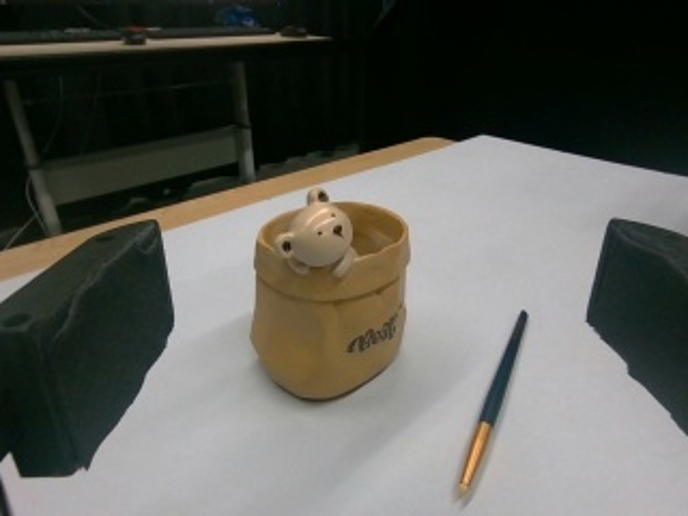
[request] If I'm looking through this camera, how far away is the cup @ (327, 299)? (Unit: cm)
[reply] approximately 21.0cm
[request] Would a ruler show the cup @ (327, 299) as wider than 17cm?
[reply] no
